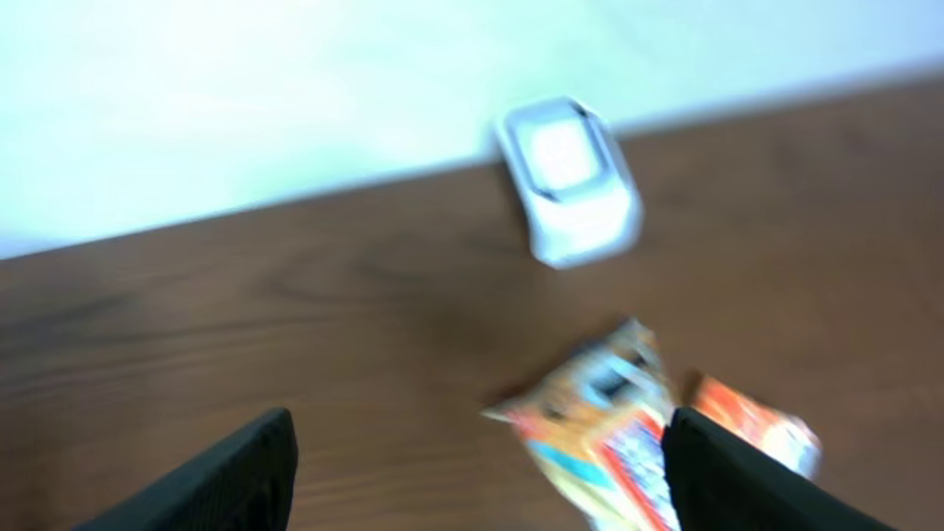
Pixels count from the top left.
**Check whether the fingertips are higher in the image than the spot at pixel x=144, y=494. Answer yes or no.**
Yes.

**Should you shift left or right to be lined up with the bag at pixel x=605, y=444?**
Right!

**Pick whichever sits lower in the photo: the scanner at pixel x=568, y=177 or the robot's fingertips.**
In the photo, the robot's fingertips appear lower than the scanner at pixel x=568, y=177.

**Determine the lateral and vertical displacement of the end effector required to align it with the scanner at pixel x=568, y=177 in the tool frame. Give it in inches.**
Go 3.1 inches to the right and 1.6 inches down.

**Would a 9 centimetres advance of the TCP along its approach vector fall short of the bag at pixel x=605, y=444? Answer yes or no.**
Yes.

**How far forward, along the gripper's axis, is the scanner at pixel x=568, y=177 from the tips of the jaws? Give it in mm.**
Still 328 millimetres.

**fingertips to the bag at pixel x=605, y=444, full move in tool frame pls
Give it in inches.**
Measured from the fingertips in the gripper's frame, the bag at pixel x=605, y=444 lies 3.2 inches to the right, 6.2 inches down and 5.7 inches forward.

